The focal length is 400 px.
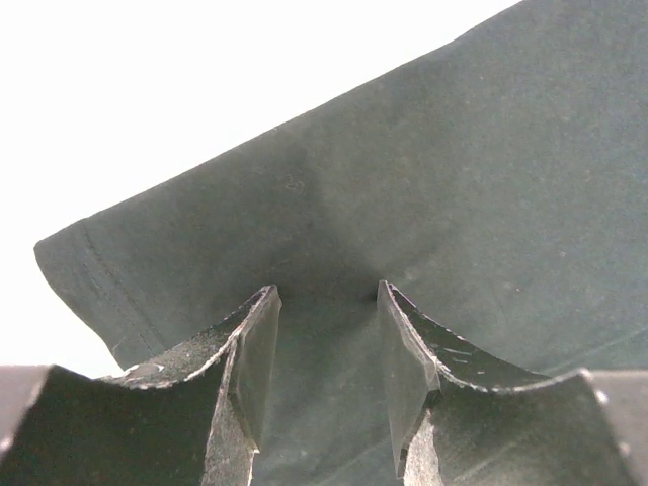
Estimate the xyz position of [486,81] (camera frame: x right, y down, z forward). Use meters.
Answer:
(0.058, -0.061, 0.147)

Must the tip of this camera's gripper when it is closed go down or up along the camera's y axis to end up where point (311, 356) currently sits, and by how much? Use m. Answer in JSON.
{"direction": "down", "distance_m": 0.029}

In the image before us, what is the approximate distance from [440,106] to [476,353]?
0.099m

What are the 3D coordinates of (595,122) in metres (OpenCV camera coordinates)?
(0.104, -0.048, 0.154)

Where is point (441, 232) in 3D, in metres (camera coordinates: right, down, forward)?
(0.045, -0.005, 0.159)

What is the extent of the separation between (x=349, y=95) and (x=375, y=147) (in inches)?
0.82

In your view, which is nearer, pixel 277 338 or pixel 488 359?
pixel 488 359

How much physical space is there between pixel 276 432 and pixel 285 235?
92mm

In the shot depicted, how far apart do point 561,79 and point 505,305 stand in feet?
0.304

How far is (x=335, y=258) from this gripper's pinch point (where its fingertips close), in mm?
17

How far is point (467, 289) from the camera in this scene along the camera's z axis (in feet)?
0.550

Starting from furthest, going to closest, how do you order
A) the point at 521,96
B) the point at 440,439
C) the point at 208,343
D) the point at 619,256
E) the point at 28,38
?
1. the point at 619,256
2. the point at 521,96
3. the point at 28,38
4. the point at 208,343
5. the point at 440,439

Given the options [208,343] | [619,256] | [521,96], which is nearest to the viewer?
[208,343]

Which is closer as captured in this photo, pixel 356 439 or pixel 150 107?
pixel 150 107

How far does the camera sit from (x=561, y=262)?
6.65 inches

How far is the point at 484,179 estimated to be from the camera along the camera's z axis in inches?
6.15

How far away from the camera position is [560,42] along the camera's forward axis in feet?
0.472

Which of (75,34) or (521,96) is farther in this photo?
(521,96)

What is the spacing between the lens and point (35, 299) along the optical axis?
15.0cm

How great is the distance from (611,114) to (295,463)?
0.201 m

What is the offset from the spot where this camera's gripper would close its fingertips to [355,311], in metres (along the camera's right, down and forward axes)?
(0.013, 0.009, 0.017)

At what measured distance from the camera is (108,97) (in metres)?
0.133

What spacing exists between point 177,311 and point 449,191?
0.119m

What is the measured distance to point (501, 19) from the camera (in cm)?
13.8

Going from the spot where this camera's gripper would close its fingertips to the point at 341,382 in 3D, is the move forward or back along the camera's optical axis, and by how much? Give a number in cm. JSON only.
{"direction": "forward", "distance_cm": 2.5}

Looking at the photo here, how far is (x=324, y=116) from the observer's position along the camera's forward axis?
14.2cm

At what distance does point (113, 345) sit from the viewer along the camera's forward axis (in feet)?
0.530
